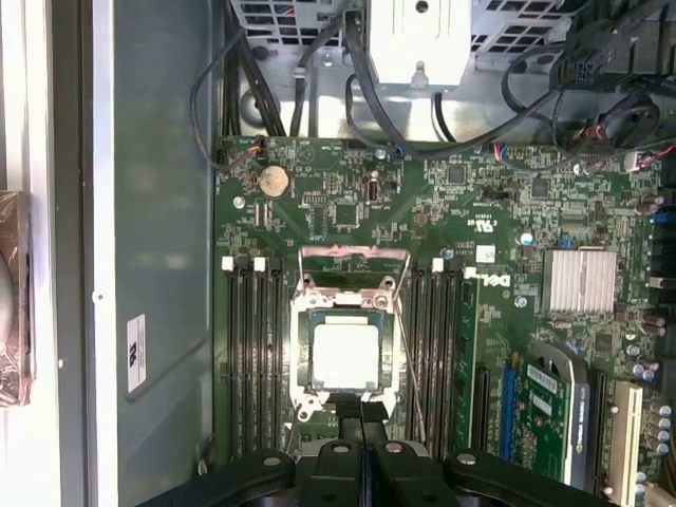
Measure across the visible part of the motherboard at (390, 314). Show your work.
Physical size ≈ 31.1 cm
Edge pixels: (214, 302), (663, 335)
Apparent size = √((663 - 214)² + (335 - 302)²) = 450 px
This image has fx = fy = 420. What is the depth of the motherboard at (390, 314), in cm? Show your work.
Depth = focal length · physical size / apparent size = 420 · 31.1 / 450 = 29.0 cm
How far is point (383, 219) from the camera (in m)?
0.29
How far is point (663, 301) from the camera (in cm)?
28.7
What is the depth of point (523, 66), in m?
0.30
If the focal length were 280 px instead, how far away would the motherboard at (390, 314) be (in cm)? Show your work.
Depth = focal length · physical size / apparent size = 280 · 31.1 / 450 = 19.4 cm
